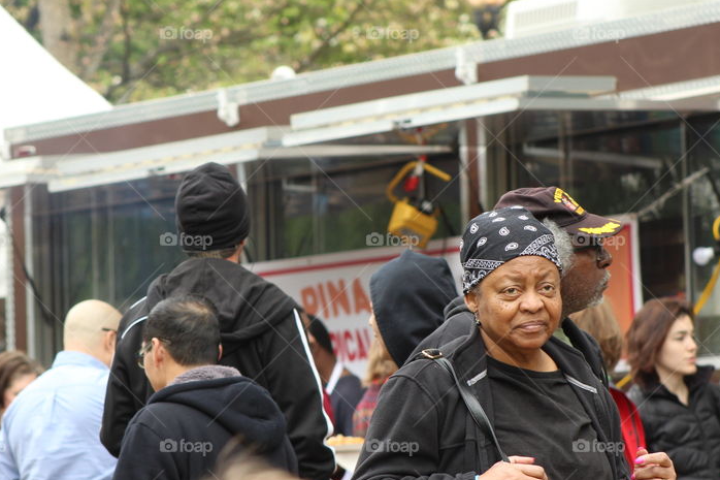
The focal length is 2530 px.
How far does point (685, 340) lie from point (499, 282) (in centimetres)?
496

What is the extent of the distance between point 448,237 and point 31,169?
9.89 feet

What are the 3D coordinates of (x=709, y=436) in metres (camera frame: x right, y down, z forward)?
(1.50, 0.84, 10.88)

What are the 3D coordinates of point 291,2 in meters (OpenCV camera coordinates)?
(-1.14, -3.95, 42.19)

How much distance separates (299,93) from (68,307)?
443cm

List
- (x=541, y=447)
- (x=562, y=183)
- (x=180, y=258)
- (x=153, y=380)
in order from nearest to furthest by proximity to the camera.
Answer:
(x=541, y=447), (x=153, y=380), (x=562, y=183), (x=180, y=258)

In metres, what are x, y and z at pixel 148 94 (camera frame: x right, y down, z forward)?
(-3.84, -2.64, 45.90)

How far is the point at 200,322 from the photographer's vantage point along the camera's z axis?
7830mm

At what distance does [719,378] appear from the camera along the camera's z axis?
13164 millimetres

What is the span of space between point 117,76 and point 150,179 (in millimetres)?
27857

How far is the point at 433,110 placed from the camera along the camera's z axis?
13912 millimetres

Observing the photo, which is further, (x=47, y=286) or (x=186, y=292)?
(x=47, y=286)

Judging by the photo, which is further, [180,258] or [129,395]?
[180,258]

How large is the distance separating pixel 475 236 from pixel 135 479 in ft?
4.48

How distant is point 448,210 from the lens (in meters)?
15.9

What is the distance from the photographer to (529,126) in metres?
14.2

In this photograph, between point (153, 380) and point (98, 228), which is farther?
point (98, 228)

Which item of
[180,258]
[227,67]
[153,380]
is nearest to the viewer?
[153,380]

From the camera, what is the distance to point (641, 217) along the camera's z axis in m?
14.1

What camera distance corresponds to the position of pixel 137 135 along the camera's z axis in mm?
18043

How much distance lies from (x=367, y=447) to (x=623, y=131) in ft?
27.6

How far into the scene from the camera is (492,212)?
6688mm

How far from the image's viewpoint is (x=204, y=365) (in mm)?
7814
